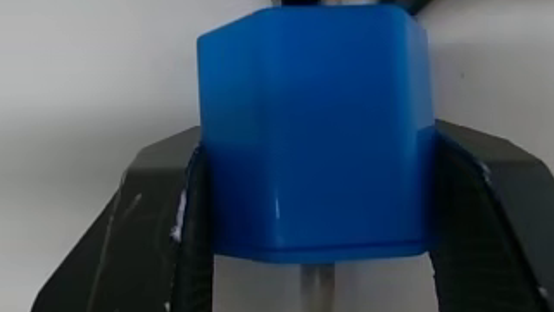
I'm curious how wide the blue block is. approximately 30 mm
